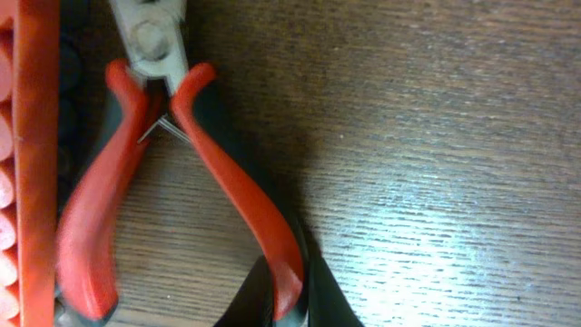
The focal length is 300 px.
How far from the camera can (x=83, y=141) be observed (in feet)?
0.283

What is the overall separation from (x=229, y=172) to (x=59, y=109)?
4.9 centimetres

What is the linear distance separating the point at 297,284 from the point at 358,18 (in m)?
0.073

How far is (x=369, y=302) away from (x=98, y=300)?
0.085 m

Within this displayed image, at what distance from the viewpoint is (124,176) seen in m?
0.082

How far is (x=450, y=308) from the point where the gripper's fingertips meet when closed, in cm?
5.8

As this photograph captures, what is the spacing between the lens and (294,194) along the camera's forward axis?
0.089 meters

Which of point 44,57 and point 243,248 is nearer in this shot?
point 44,57

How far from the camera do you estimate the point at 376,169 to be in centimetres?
8.5

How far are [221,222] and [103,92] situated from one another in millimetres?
50

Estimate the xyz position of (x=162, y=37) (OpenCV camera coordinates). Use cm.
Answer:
(-3.1, -3.1, 7.2)

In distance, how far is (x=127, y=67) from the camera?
75 mm

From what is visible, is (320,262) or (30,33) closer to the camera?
(30,33)

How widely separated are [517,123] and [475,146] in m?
0.012

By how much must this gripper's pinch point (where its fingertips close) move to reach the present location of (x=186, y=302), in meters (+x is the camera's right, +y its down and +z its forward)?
(-0.037, 0.016, 0.011)

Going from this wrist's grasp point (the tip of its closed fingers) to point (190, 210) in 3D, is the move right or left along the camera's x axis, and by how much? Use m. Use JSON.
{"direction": "left", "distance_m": 0.031}

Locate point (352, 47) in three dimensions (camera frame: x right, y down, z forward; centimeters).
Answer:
(1.6, -2.9, 7.4)

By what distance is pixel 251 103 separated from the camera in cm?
8.0

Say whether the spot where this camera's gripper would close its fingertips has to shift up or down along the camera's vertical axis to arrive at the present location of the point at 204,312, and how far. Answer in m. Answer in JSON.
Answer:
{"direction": "down", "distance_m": 0.020}

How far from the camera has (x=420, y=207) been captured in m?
0.088

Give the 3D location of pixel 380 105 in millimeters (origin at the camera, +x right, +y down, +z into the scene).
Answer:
(25, -15, 79)

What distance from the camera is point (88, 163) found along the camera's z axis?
7.9 cm

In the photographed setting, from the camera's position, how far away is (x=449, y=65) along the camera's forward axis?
2.93 inches

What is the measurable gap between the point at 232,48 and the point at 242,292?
60 millimetres

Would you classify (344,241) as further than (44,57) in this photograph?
Yes
